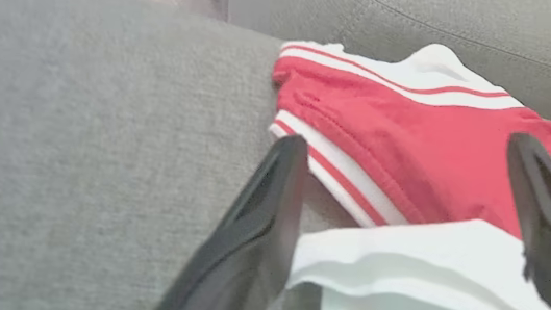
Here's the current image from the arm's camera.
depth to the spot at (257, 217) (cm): 8.5
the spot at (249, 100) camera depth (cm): 22.0
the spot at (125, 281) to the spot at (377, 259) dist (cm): 6.6
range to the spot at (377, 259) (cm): 14.2
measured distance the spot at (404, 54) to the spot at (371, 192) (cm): 28.7
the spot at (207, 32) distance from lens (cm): 25.8
